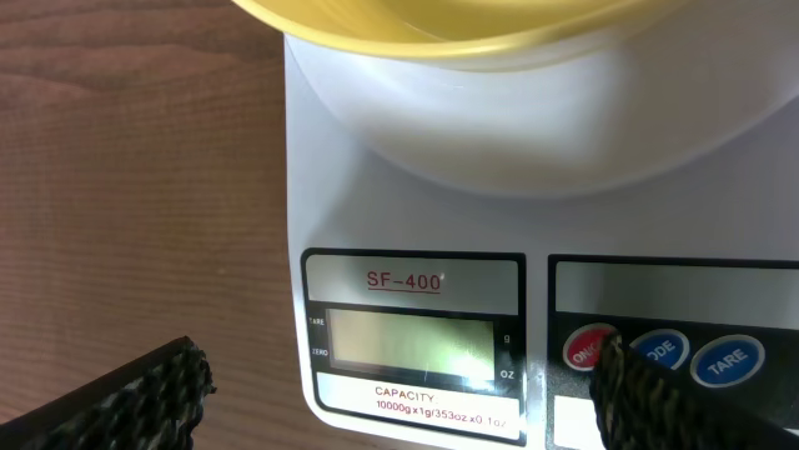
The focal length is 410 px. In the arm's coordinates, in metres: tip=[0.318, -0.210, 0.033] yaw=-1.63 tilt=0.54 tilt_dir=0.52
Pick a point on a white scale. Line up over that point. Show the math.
White scale: at (442, 270)
Where the gripper would land: (425, 340)
Offset right in the image ≈ 0.006 m
Offset up in the image ≈ 0.021 m
Image right, in the arm's axes = (cos(yaw), sin(yaw)) = (cos(-1.63), sin(-1.63)) = (-0.059, -0.998)
Image up, in the arm's axes = (-sin(yaw), cos(yaw)) = (0.998, -0.059)
Move = offset right · image right + offset up · image up = 0.006 · (-0.059, -0.998) + 0.021 · (0.998, -0.059) = (0.021, -0.007) m
Target = tip + move = (0.318, -0.210) + (0.021, -0.007) = (0.339, -0.217) m
Distance to move = √(0.021² + (-0.007)²) = 0.022 m
Already lined up (within 0.02 m)? 0.022 ≥ 0.02, so no
